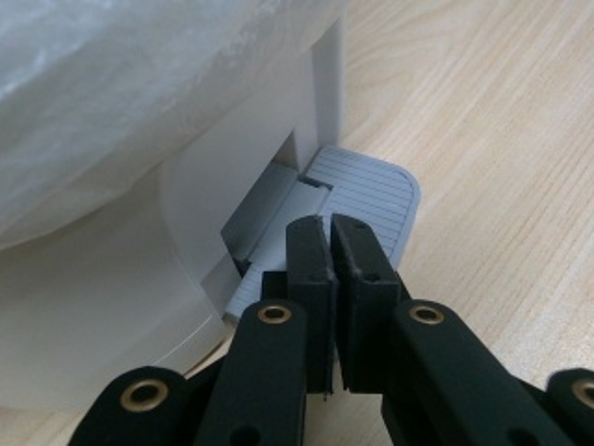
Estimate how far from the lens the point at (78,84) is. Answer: 1.3 in.
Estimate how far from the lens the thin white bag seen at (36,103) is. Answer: 1.3 in.
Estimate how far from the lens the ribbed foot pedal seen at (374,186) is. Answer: 5.1 in.
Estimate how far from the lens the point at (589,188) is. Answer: 5.2 in.
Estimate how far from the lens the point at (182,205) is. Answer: 3.0 in.
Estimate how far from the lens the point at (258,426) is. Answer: 1.8 in.
